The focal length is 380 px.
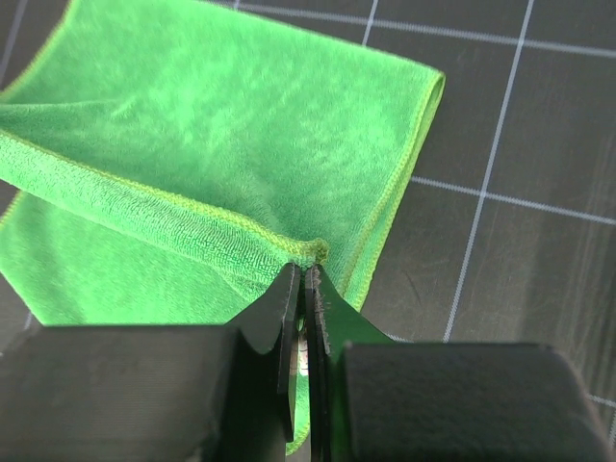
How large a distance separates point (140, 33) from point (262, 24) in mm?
105

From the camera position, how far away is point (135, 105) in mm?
297

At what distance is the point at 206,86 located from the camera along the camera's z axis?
29.2cm

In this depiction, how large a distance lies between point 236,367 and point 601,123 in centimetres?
29.0

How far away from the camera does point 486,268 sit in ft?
0.804

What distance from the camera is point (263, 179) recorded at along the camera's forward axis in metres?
0.273

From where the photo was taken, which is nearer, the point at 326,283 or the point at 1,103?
the point at 326,283

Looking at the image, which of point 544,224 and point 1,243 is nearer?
point 544,224

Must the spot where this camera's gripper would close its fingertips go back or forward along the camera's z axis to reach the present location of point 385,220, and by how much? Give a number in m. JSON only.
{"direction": "forward", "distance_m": 0.107}

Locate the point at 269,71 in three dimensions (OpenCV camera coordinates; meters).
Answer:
(-0.031, -0.120, 0.284)

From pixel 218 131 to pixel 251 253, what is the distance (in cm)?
16.4

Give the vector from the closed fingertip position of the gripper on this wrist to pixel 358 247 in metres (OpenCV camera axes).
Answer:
(0.036, -0.006, 0.106)

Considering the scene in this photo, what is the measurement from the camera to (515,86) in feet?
0.826

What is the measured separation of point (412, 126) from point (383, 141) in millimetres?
21

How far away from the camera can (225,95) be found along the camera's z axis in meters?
0.288

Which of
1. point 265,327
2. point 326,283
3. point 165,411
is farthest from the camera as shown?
point 326,283

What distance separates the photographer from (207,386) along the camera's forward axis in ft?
0.120

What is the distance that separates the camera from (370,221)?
0.842 feet

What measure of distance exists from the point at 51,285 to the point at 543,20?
1.356 ft

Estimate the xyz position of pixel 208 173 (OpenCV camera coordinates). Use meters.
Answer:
(-0.075, -0.042, 0.279)

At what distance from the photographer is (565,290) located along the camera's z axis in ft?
0.770

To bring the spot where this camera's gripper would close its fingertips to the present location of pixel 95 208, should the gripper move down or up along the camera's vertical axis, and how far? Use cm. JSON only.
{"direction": "up", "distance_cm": 2.9}

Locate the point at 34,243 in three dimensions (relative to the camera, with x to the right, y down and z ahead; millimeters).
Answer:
(-226, 10, 306)

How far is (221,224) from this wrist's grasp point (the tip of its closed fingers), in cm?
4.1

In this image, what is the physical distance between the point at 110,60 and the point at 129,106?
0.048 meters

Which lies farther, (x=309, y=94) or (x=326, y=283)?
(x=309, y=94)

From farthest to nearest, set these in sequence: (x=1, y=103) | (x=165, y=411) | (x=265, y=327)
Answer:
(x=1, y=103) → (x=265, y=327) → (x=165, y=411)
